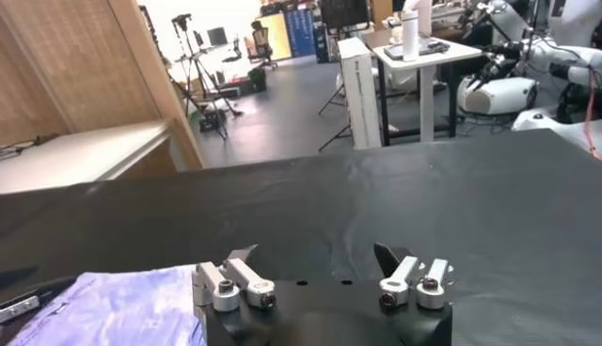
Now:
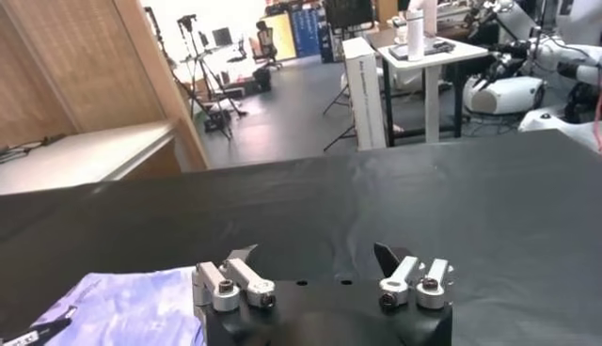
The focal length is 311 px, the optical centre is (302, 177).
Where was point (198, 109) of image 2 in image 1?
[194, 109]
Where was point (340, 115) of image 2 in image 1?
[336, 114]
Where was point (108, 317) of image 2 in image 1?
[104, 315]
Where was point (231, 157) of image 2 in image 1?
[227, 157]
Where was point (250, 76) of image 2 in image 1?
[245, 76]
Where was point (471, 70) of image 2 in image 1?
[465, 70]
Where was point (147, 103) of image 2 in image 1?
[141, 103]
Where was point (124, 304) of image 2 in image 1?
[120, 302]
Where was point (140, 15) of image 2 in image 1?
[135, 14]
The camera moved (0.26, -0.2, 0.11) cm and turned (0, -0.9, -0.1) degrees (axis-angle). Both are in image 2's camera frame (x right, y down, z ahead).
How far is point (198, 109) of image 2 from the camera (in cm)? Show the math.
Same point in image 1: (194, 109)
Lens distortion: small
Without the rotation = (194, 109) rotated by (0, 0.9, 0.1) degrees = (200, 109)
Parallax in x = 200 - 198 = 2 px, too small to triangulate
Estimated depth ≈ 434.3 cm
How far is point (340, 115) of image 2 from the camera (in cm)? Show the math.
Same point in image 1: (336, 114)
Lens distortion: small
Without the rotation = (336, 114) rotated by (0, 0.9, 0.1) degrees = (341, 114)
Parallax in x = 341 - 340 = 1 px, too small to triangulate
Estimated depth ≈ 336.5 cm
